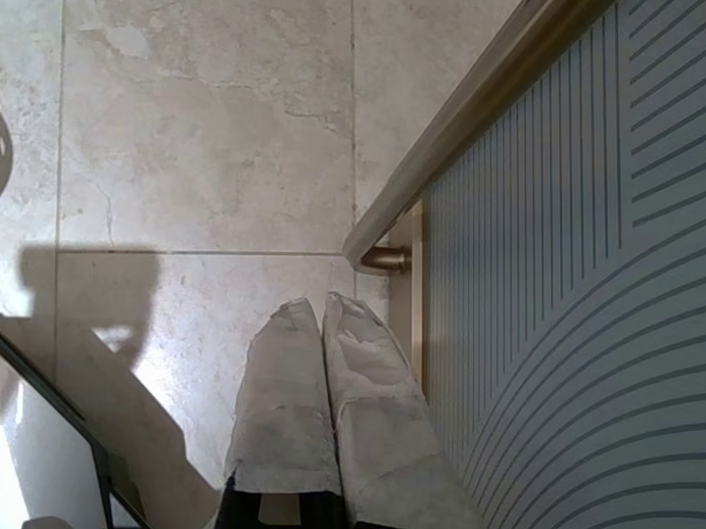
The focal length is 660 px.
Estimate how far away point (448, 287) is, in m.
0.563
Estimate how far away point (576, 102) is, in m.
0.347
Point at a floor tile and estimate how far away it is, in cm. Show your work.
Location: (209, 57)
Edges: (63, 113), (350, 113)
Size in the image = 350 - 63 = 287 px
Actual size ≈ 32.2 cm
Depth = focal length × actual size / size in the image = 660 × 32.2 / 287 = 74.0 cm
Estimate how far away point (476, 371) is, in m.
0.492
